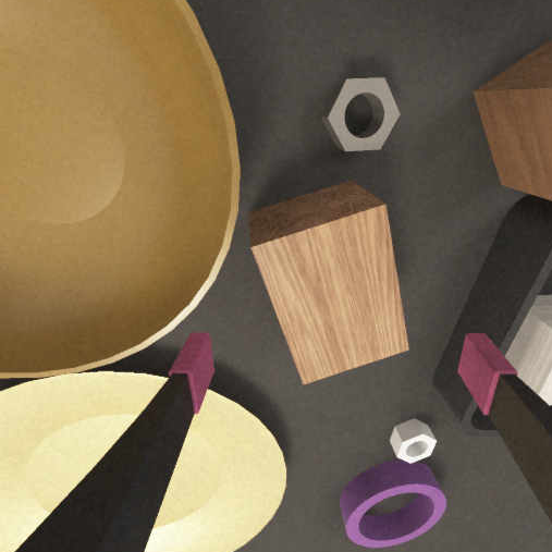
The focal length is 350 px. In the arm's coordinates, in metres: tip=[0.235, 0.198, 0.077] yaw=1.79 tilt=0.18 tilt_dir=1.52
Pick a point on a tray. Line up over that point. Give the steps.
Tray: pixel (518, 286)
Spot straight below the gripper: (303, 268)
Offset right in the image: about 0.136 m
Offset up in the image: about -0.032 m
Image right, in the arm's axes = (cos(yaw), sin(yaw)) = (cos(1.79), sin(1.79)) = (-0.217, 0.976)
Image up, in the arm's axes = (-sin(yaw), cos(yaw)) = (-0.976, -0.217)
Move = offset right * image right + offset up * image up = 0.136 * (-0.217, 0.976) + (-0.032) * (-0.976, -0.217) = (0.002, 0.140) m
Target = tip + move = (0.235, 0.198) + (0.002, 0.140) = (0.237, 0.338) m
Length of the move = sqrt(0.002^2 + 0.140^2) = 0.140 m
Lined up already (within 0.02 m)? 0.140 >= 0.02, so no
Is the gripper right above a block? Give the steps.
Block: pixel (331, 278)
Spot straight below the gripper: (303, 268)
Offset right in the image: about 0.013 m
Offset up in the image: about -0.006 m
Image right, in the arm's axes = (cos(yaw), sin(yaw)) = (cos(1.79), sin(1.79)) = (-0.217, 0.976)
Image up, in the arm's axes = (-sin(yaw), cos(yaw)) = (-0.976, -0.217)
Move = offset right * image right + offset up * image up = 0.013 * (-0.217, 0.976) + (-0.006) * (-0.976, -0.217) = (0.003, 0.014) m
Target = tip + move = (0.235, 0.198) + (0.003, 0.014) = (0.238, 0.212) m
Length of the move = sqrt(0.003^2 + 0.014^2) = 0.014 m
Lined up (within 0.02 m)? 0.014 < 0.02, so yes
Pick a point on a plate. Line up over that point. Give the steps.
Plate: pixel (89, 418)
Spot straight below the gripper: (303, 268)
Offset right in the image: about -0.143 m
Offset up in the image: about -0.128 m
Image right, in the arm's axes = (cos(yaw), sin(yaw)) = (cos(1.79), sin(1.79)) = (-0.217, 0.976)
Image up, in the arm's axes = (-sin(yaw), cos(yaw)) = (-0.976, -0.217)
Move = offset right * image right + offset up * image up = -0.143 * (-0.217, 0.976) + (-0.128) * (-0.976, -0.217) = (0.156, -0.112) m
Target = tip + move = (0.235, 0.198) + (0.156, -0.112) = (0.391, 0.086) m
Length of the move = sqrt(0.156^2 + (-0.112)^2) = 0.192 m
Lined up already (within 0.02 m)? 0.192 >= 0.02, so no
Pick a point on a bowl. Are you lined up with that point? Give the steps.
Bowl: pixel (107, 169)
Spot straight below the gripper: (303, 268)
Offset right in the image: about -0.092 m
Offset up in the image: about 0.039 m
Image right, in the arm's axes = (cos(yaw), sin(yaw)) = (cos(1.79), sin(1.79)) = (-0.217, 0.976)
Image up, in the arm's axes = (-sin(yaw), cos(yaw)) = (-0.976, -0.217)
Move = offset right * image right + offset up * image up = -0.092 * (-0.217, 0.976) + 0.039 * (-0.976, -0.217) = (-0.018, -0.098) m
Target = tip + move = (0.235, 0.198) + (-0.018, -0.098) = (0.217, 0.100) m
Length of the move = sqrt((-0.018)^2 + (-0.098)^2) = 0.100 m
Lined up (within 0.02 m)? 0.100 >= 0.02, so no
